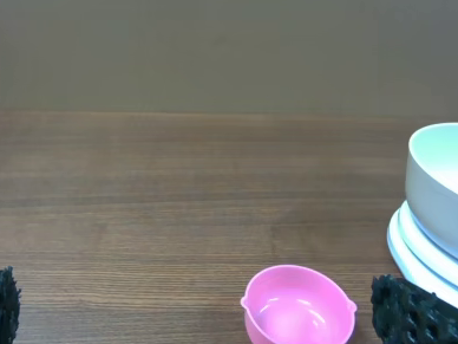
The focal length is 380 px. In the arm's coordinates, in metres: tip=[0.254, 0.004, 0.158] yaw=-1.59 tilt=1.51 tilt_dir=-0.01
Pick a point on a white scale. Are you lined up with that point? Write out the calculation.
White scale: pixel (440, 276)
Going straight down, the gripper lands: below the image
Error right in the image ≈ 0.186 m
Error up in the image ≈ 0.147 m
Image right, in the arm's axes = (cos(yaw), sin(yaw)) = (cos(-1.59), sin(-1.59)) = (-0.019, -1.000)
Image up, in the arm's axes = (-sin(yaw), cos(yaw)) = (1.000, -0.019)
Move = error right * image right + error up * image up = 0.186 * (-0.019, -1.000) + 0.147 * (1.000, -0.019) = (0.143, -0.189) m
Target = tip + move = (0.254, 0.004) + (0.143, -0.189) = (0.397, -0.185) m
Distance to move = sqrt(0.143^2 + (-0.189)^2) = 0.237 m
Lined up (within 0.02 m)? 0.237 >= 0.02, so no
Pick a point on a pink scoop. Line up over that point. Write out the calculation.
Pink scoop: pixel (299, 317)
Going straight down, the gripper lands: below the image
Error right in the image ≈ 0.074 m
Error up in the image ≈ 0.122 m
Image right, in the arm's axes = (cos(yaw), sin(yaw)) = (cos(-1.59), sin(-1.59)) = (-0.019, -1.000)
Image up, in the arm's axes = (-sin(yaw), cos(yaw)) = (1.000, -0.019)
Move = error right * image right + error up * image up = 0.074 * (-0.019, -1.000) + 0.122 * (1.000, -0.019) = (0.121, -0.076) m
Target = tip + move = (0.254, 0.004) + (0.121, -0.076) = (0.375, -0.072) m
Distance to move = sqrt(0.121^2 + (-0.076)^2) = 0.143 m
Lined up to begin with (within 0.02 m)? 0.143 >= 0.02, so no
